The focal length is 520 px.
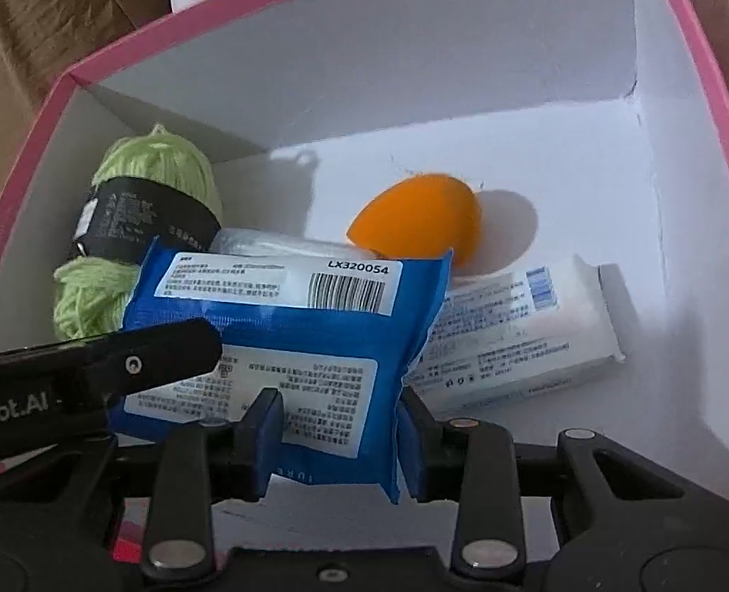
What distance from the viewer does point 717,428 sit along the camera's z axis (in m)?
0.102

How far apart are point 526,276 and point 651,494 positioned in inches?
4.65

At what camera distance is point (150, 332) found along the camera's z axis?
0.121 m

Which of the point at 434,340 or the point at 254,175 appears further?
the point at 254,175

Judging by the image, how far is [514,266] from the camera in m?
0.210

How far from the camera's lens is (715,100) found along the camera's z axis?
0.095 metres

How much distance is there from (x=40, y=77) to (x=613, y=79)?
0.334 metres

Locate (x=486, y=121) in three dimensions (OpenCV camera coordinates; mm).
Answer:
(61, -85, 244)

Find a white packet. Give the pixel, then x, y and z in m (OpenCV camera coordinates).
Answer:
[533,330], at (0.059, 0.012, 0.176)

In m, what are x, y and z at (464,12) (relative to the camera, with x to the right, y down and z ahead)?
(0.042, -0.113, 0.188)

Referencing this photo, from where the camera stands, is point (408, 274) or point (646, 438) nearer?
point (408, 274)

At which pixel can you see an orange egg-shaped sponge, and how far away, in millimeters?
[416, 217], 199 millimeters

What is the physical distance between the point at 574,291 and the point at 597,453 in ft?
0.335

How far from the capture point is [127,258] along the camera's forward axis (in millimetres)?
214

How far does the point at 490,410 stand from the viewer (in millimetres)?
188

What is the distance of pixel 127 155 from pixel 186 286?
0.097 meters

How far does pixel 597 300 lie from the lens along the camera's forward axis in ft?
0.571

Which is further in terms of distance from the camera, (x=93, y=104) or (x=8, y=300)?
(x=93, y=104)

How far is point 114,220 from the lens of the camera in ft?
0.718
